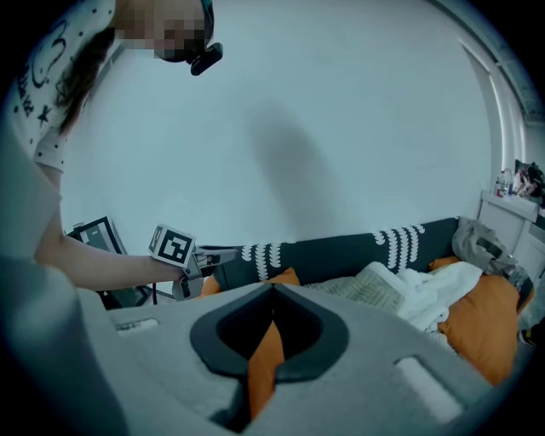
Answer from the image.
- The cushion @ (284, 278) or the spot at pixel (232, 237), which one's closer?
- the cushion @ (284, 278)
- Distance, the cushion @ (284, 278) to the spot at pixel (158, 212)?
- 80.8 centimeters
- How far into the scene is the spot at pixel (221, 198), counting from the camera?
- 54.7 centimeters
- Let me know how far beyond the spot at pixel (176, 163) the spot at pixel (158, 212) sits along the viewing direction.
- 11.4 centimeters
- From the spot at pixel (337, 111), how far is the spot at pixel (213, 228)?
- 74.1 centimeters
- please estimate depth for the spot at pixel (213, 228)
- 60.4 centimeters
